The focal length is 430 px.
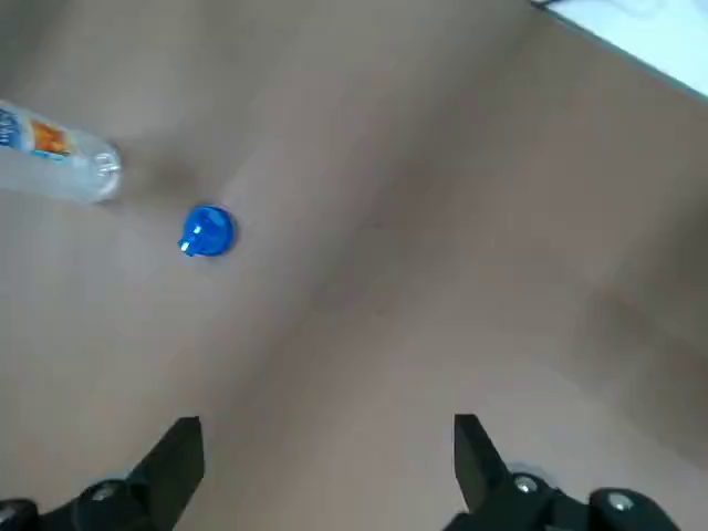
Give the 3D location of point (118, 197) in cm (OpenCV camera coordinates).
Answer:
(-32.1, -9.5, 57.8)

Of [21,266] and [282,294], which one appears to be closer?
[282,294]

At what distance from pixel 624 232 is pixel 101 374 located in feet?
2.23

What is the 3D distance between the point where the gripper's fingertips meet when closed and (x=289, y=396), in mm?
401

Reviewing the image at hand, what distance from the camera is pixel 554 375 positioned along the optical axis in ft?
1.57

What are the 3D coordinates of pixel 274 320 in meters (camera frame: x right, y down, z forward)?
(-0.101, 0.066, 0.539)

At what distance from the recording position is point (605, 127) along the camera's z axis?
469 mm

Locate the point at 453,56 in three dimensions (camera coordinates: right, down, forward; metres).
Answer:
(0.114, -0.247, 0.499)

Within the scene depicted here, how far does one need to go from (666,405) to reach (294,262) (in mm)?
446

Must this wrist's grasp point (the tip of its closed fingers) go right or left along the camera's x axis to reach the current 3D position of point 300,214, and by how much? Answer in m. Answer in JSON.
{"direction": "left", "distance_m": 0.060}

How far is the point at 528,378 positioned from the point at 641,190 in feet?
0.79

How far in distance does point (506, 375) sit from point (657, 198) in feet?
0.83

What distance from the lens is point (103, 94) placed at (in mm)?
582

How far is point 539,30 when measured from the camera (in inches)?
18.95

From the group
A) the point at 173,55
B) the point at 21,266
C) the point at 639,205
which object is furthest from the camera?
the point at 21,266

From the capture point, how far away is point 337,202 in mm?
524

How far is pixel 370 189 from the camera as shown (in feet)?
1.70

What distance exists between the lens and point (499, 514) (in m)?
0.08

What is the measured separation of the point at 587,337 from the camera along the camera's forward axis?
1.551ft

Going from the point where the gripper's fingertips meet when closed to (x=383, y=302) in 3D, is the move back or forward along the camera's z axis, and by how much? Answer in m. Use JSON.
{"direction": "forward", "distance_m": 0.358}

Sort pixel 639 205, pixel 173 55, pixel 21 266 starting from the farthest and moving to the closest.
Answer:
pixel 21 266, pixel 173 55, pixel 639 205

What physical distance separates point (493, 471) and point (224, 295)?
19.27 inches

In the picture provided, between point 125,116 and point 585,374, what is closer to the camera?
point 585,374

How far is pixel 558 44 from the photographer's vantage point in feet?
1.57

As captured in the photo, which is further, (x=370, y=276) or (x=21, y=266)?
(x=21, y=266)

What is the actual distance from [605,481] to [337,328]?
1.130ft

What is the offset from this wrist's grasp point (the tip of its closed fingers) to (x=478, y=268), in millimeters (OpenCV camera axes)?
(150, -54, 338)
